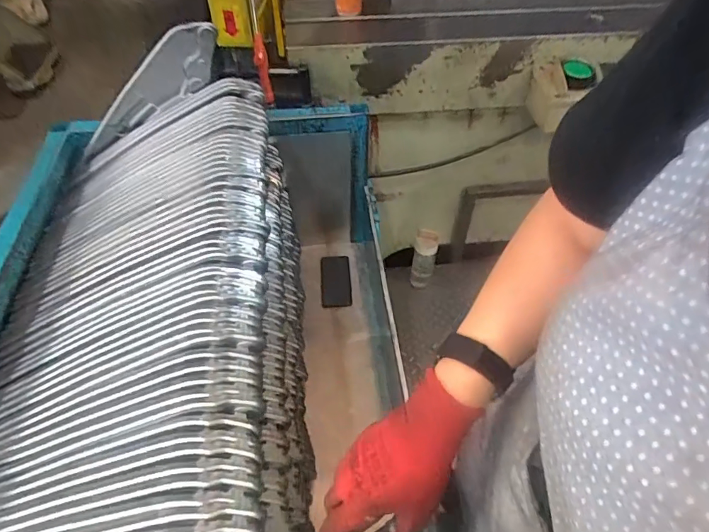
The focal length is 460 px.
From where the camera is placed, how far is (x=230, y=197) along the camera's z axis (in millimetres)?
662

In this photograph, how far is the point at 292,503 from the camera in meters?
0.658

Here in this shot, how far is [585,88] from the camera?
41.29 inches

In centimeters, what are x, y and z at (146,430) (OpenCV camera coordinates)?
(-21.1, 16.7, 47.0)

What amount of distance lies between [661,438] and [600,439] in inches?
1.01

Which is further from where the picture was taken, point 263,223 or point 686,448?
point 263,223

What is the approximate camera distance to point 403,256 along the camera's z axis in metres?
1.595

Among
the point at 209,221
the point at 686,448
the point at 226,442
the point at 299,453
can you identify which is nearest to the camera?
the point at 686,448

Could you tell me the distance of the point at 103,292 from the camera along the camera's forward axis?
64.4 centimetres

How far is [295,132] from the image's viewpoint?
0.977 m

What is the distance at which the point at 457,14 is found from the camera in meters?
1.135

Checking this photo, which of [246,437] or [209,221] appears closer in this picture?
[246,437]

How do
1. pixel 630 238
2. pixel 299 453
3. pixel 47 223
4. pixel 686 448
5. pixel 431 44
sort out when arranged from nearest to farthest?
pixel 686 448, pixel 630 238, pixel 299 453, pixel 47 223, pixel 431 44

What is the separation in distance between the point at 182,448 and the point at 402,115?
98.2 centimetres

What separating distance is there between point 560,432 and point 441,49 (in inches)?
40.55

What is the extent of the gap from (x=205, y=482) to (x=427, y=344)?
0.507 m

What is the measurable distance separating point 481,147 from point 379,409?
754 millimetres

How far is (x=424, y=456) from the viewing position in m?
0.365

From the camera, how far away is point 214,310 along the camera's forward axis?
0.541 meters

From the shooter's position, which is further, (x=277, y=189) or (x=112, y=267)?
(x=277, y=189)

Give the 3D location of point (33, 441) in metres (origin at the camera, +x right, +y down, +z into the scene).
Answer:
(-0.370, 0.203, 0.535)

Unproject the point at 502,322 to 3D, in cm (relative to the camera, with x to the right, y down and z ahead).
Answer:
(12.0, 4.6, 37.8)

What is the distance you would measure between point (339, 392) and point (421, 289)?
2.186 feet
